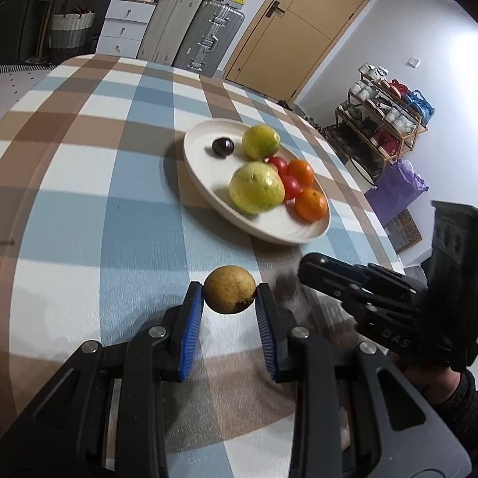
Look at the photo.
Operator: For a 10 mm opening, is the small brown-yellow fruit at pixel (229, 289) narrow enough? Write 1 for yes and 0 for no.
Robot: 0
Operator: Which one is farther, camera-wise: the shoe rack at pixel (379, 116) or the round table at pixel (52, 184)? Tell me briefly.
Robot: The shoe rack, I'd say.
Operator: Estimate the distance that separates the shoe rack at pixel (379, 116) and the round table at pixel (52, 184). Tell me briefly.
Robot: approx 1828 mm
